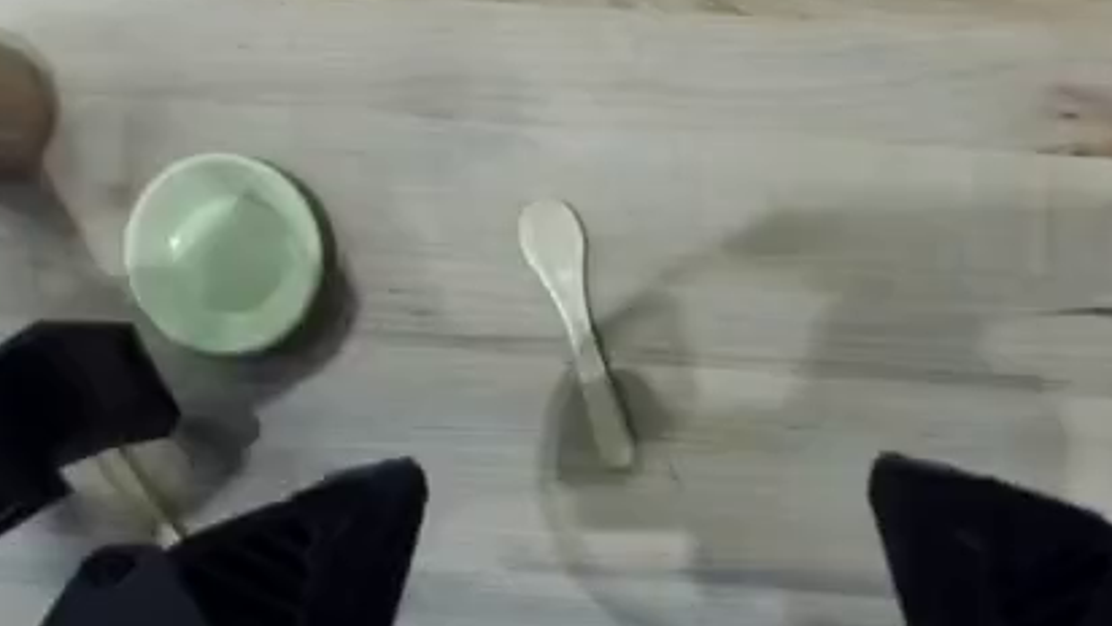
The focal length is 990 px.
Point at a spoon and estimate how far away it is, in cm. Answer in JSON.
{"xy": [551, 233], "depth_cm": 39.1}
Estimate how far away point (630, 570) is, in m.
0.408
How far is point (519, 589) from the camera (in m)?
0.411
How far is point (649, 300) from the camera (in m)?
0.395
